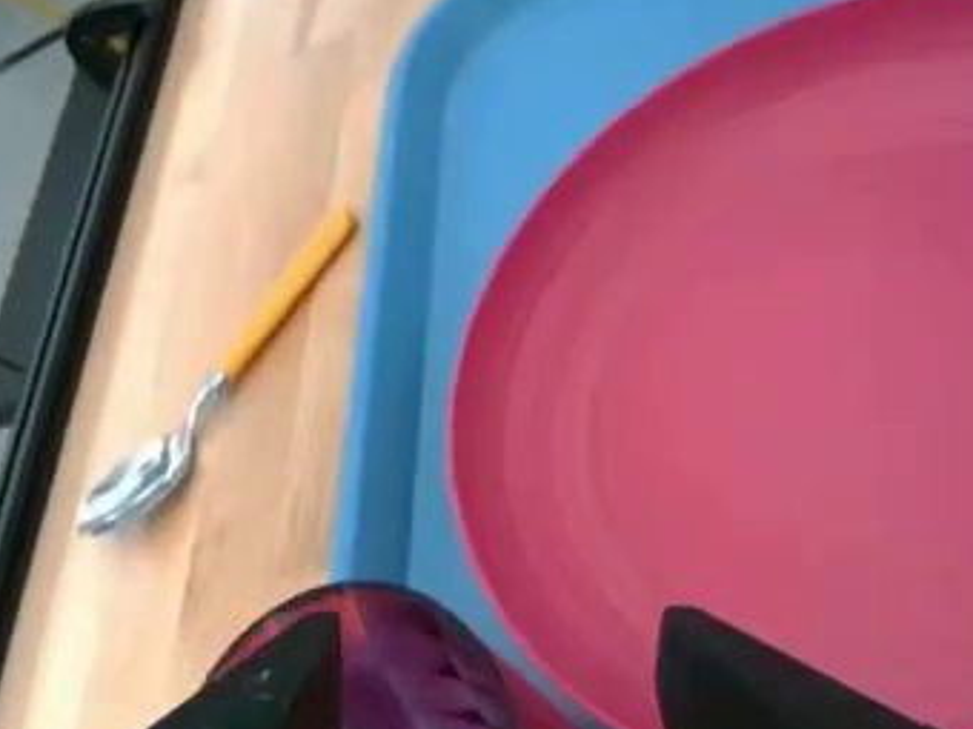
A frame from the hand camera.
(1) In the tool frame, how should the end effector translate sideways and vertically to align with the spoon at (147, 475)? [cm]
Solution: left: 13.6; down: 8.1
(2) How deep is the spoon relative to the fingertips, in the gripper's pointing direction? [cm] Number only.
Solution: 30.6
